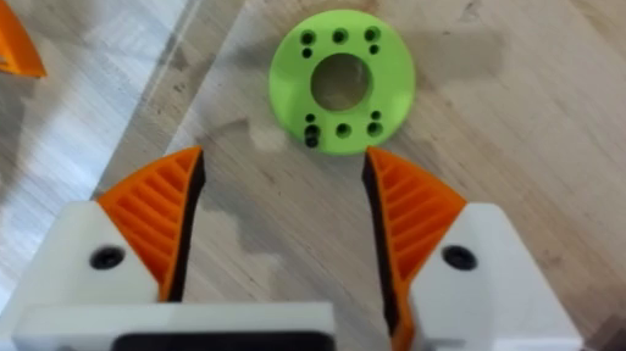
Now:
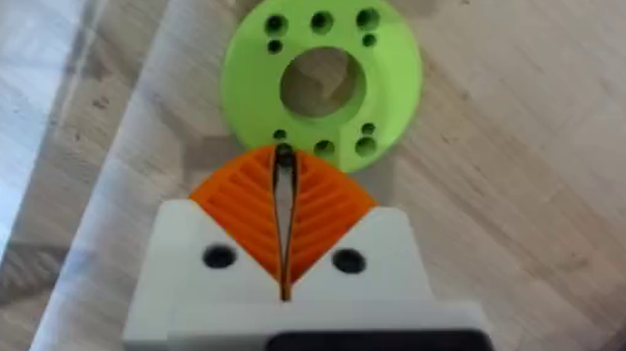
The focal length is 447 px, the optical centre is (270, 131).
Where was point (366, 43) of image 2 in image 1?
moved
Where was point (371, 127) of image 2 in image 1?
moved
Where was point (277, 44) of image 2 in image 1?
moved
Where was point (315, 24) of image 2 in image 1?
moved
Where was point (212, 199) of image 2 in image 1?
on the gripper
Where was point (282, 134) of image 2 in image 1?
moved
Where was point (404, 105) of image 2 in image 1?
moved
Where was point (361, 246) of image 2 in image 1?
on the gripper
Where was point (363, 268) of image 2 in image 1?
on the gripper
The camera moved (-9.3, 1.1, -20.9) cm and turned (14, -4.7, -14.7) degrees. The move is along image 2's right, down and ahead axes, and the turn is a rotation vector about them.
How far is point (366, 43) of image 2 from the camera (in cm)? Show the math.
In image 1: it moved, so can't triangulate
Depth by eye ≈ 18.3 cm
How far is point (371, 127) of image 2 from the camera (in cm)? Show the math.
In image 1: it moved, so can't triangulate
Depth by eye ≈ 19.2 cm
